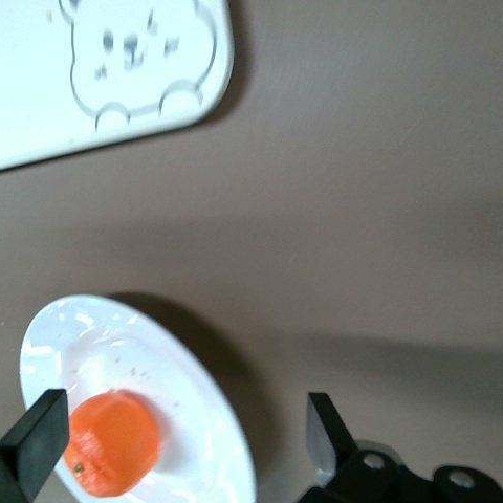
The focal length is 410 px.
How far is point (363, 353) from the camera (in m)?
0.229
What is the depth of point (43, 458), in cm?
12.8
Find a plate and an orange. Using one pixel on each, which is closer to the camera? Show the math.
Plate: pixel (90, 346), depth ≈ 33.2 cm
Orange: pixel (113, 447), depth ≈ 27.9 cm
Compare the depths: 27.9 < 33.2
Answer: orange
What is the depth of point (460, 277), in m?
0.194
